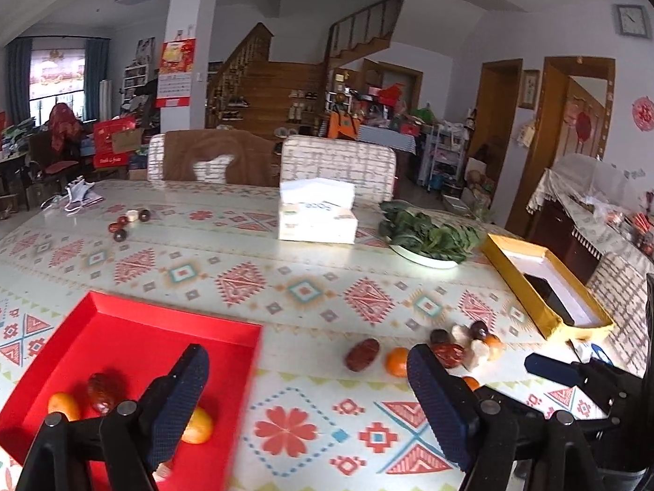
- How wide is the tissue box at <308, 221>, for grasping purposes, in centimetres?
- 7 cm
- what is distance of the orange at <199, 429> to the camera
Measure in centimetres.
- 19 cm
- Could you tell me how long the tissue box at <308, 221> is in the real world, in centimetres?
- 14 cm
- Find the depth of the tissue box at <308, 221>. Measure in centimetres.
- 49 cm
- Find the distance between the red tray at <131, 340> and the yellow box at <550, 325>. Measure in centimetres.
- 60 cm
